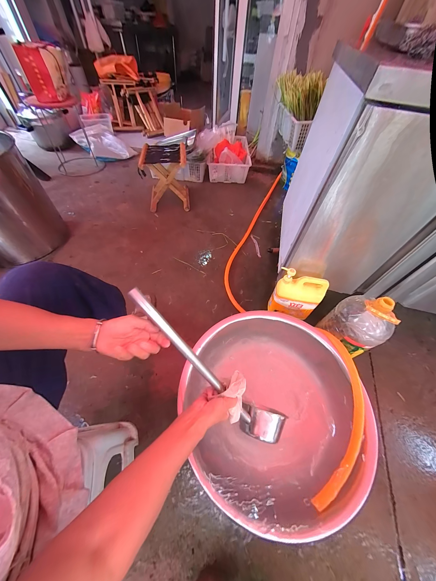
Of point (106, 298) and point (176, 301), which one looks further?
point (176, 301)

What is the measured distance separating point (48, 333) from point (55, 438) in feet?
0.64

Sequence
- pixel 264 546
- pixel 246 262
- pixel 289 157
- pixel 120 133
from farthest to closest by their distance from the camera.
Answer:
pixel 120 133, pixel 289 157, pixel 246 262, pixel 264 546

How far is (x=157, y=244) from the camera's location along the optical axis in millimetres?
1202

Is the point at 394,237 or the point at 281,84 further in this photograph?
the point at 281,84

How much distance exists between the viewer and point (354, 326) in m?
0.64

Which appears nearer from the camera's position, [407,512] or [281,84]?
[407,512]

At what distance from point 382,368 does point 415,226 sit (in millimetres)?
569

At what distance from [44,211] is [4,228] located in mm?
263

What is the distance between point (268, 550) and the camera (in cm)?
55.3

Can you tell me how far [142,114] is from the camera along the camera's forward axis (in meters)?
2.04

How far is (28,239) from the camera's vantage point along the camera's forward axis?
3.619 ft

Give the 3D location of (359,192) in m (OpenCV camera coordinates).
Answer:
(0.368, -0.254, 0.518)

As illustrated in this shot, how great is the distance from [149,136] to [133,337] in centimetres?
251.0

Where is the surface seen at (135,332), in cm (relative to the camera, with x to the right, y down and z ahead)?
(-16.9, 8.7, 40.9)

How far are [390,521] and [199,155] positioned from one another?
1889 millimetres

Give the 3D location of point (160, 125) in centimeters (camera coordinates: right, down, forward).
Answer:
(-60.4, -173.6, 210.2)

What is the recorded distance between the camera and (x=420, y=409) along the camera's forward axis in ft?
2.42

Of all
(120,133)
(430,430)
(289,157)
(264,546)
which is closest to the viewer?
(264,546)

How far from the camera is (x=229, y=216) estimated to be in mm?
1399

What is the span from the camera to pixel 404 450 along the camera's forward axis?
66.3 cm

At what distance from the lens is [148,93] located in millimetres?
1971

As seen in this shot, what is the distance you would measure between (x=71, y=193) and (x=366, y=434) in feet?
6.71
